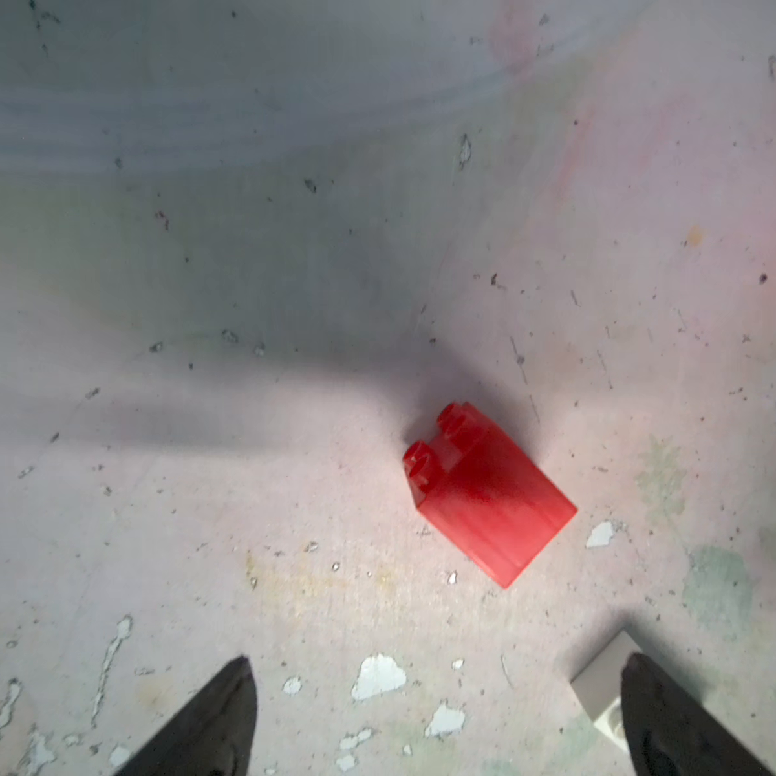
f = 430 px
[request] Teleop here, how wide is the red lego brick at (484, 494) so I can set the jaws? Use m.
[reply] 0.031
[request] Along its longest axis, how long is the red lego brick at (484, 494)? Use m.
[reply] 0.045
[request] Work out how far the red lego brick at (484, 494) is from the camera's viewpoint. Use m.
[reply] 0.123
